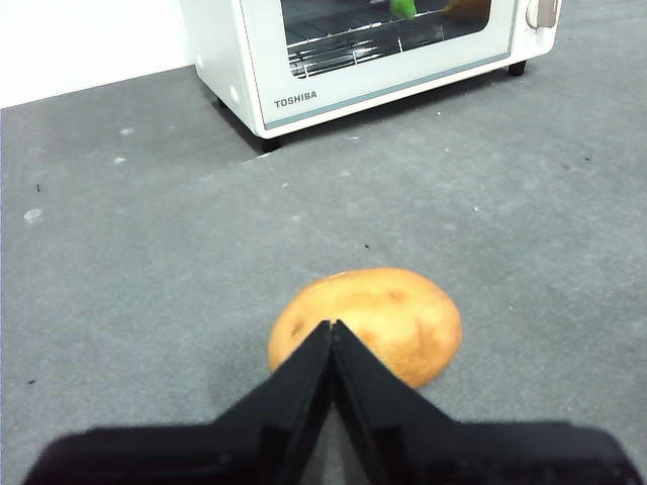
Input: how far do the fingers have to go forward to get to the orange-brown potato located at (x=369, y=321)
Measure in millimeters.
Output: Estimated 64 mm.
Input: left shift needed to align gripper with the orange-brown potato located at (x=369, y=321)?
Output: No.
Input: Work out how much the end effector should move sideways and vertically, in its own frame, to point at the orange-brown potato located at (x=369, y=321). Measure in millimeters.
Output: You'd move 15 mm to the right and 28 mm down.
